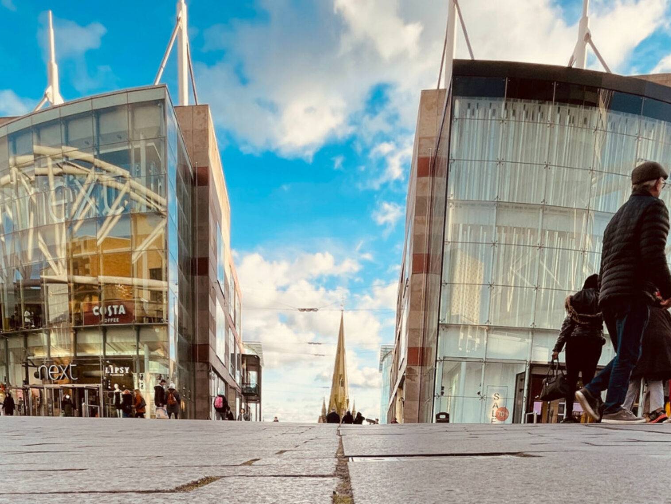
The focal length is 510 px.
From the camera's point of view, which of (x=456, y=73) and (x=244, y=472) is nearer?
(x=244, y=472)

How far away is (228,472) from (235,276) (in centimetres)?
5701

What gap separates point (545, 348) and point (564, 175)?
21.8ft

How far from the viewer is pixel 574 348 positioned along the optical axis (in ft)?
20.5

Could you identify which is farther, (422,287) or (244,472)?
(422,287)

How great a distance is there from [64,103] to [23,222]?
5.46 metres

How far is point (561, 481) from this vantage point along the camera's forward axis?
3.64 ft

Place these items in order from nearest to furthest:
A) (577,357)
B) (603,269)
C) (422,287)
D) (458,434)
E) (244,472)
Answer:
(244,472), (458,434), (603,269), (577,357), (422,287)

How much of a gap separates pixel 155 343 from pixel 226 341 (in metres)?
18.8

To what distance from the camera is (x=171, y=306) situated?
69.6ft

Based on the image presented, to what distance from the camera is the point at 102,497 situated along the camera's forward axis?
94 centimetres

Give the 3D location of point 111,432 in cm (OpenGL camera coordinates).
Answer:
(-193, -156, -450)

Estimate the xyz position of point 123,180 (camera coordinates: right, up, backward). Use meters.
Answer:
(-8.50, 2.86, -20.85)

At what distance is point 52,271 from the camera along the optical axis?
70.0 ft

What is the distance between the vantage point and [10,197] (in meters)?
23.1

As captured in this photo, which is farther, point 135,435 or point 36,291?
point 36,291

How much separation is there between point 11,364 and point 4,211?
22.1ft

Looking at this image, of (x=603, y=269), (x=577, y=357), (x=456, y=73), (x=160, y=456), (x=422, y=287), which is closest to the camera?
(x=160, y=456)

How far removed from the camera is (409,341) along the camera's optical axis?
2658 centimetres

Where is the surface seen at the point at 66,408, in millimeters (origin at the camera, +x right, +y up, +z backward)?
(-10552, -6163, -20496)

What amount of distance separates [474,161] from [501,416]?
9.54 meters

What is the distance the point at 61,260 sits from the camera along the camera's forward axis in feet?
69.6

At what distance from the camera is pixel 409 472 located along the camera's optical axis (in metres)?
1.30
